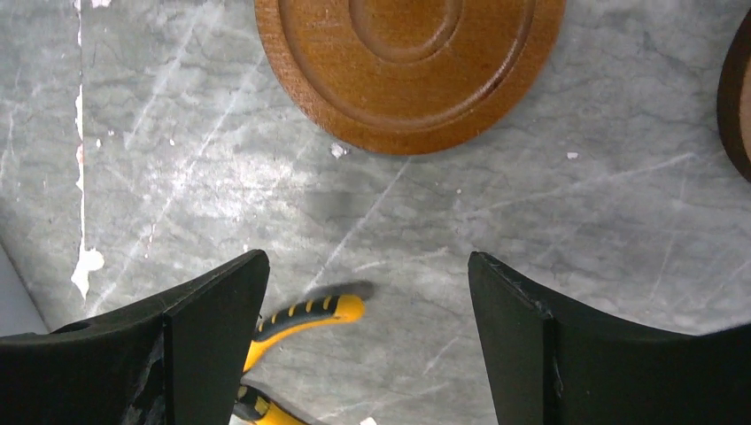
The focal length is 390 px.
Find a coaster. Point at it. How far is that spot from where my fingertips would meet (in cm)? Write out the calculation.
Where the fingertips would meet: at (367, 259), depth ≈ 14.9 cm
Coaster: at (405, 73), depth ≈ 14.5 cm
Forward = object depth - fingertip depth = 14.5 - 14.9 = -0.4 cm
Right of the fingertips ≈ 1.4 cm
Down from the fingertips ≈ -7.1 cm
Distance = sqrt(forward^2 + right^2 + down^2) = sqrt((-0.4)^2 + 1.4^2 + (-7.1)^2) = 7.2 cm
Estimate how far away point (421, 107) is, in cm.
14.8
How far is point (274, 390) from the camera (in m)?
0.22
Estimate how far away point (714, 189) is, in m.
0.16
